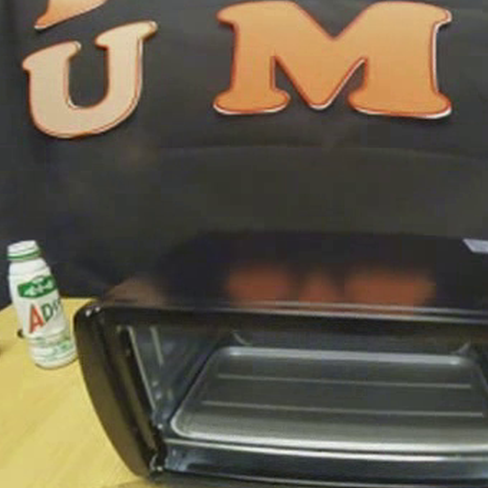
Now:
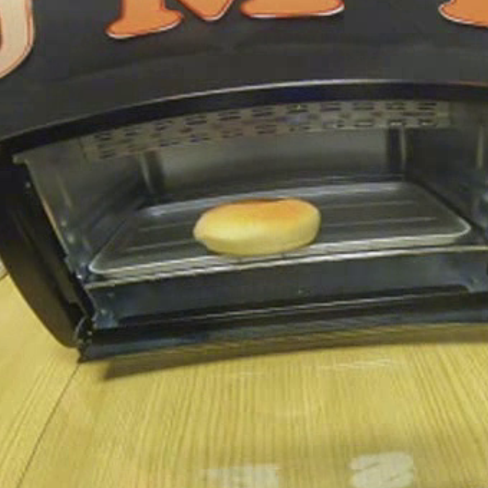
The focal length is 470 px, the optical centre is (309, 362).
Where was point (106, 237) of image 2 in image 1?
[188, 385]
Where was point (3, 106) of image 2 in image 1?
[103, 162]
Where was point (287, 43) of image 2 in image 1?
[389, 147]
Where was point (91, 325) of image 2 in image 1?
[161, 463]
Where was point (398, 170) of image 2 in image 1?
[467, 338]
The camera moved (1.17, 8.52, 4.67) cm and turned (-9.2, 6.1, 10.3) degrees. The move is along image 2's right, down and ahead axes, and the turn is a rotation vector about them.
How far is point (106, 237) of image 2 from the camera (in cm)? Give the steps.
In image 1: (188, 385)
Lens distortion: too large to triangulate
Depth ≈ 32.0 cm
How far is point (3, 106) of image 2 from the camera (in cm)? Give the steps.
In image 1: (103, 162)
Lens distortion: too large to triangulate
Depth ≈ 68.0 cm
